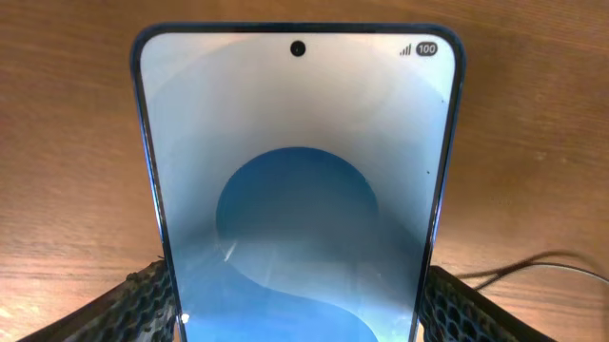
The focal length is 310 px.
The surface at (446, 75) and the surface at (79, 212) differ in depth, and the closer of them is the surface at (446, 75).
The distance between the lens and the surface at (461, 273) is 314 millimetres.
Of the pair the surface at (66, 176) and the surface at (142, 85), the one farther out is the surface at (66, 176).
